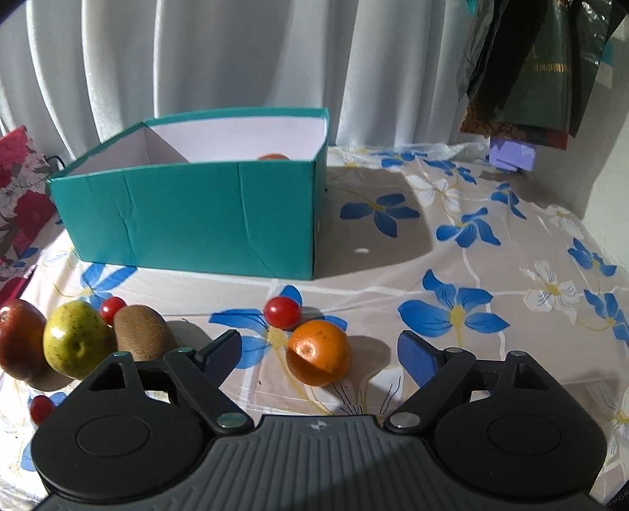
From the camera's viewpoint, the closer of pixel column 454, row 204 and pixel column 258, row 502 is pixel column 258, row 502.
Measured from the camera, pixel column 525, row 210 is 0.39 meters away.
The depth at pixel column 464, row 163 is 0.52 meters.
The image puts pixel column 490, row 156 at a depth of 0.39 meters.
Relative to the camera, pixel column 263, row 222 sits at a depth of 0.22 meters.
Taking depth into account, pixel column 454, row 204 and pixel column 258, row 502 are 0.42 meters apart.
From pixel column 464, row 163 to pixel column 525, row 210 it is 0.18 meters.
